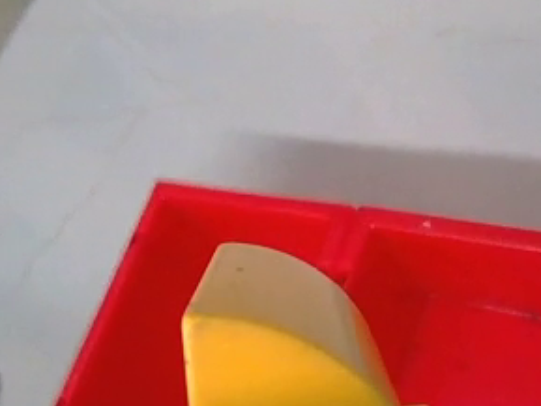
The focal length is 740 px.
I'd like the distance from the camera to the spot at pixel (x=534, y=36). Around 414 mm.
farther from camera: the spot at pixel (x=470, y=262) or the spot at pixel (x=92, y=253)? the spot at pixel (x=92, y=253)
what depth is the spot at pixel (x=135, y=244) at That's 375 mm.
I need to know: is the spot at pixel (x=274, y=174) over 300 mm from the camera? Yes
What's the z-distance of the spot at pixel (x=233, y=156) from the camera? 485 mm.
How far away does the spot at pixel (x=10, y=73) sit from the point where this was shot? The spot at pixel (x=10, y=73) sits about 661 mm away.
